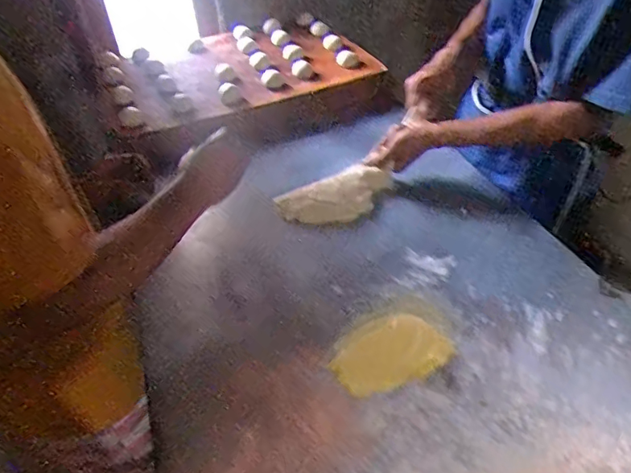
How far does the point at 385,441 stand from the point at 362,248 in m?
0.32

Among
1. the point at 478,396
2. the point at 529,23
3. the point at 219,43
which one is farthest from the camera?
the point at 219,43

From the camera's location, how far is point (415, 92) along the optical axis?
3.101 feet

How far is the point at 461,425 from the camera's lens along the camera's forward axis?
576mm

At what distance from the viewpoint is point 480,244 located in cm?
81.4

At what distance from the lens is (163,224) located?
684 millimetres

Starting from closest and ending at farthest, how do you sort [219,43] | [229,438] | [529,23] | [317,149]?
[229,438]
[529,23]
[317,149]
[219,43]

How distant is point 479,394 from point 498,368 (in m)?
0.05

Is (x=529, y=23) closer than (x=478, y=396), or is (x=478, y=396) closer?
(x=478, y=396)

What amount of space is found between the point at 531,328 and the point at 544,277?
0.10m

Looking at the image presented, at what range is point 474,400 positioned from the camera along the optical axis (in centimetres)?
59.7

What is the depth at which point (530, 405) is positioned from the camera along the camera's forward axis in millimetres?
586

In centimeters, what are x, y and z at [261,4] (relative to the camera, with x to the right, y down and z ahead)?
(-15.1, -64.7, 140.6)

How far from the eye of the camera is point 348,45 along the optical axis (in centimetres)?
121.5

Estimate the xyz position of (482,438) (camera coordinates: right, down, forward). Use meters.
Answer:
(0.186, 0.225, 0.564)

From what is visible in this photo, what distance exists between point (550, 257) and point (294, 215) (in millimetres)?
411

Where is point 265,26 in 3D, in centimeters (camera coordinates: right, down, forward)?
(-14.2, -59.5, 142.8)

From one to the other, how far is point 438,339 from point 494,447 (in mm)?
147

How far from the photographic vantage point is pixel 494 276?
75.2cm

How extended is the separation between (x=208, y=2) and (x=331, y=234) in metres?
1.04

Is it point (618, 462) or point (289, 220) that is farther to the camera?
point (289, 220)

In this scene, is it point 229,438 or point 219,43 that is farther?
point 219,43

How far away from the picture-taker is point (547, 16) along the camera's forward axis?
2.622 ft
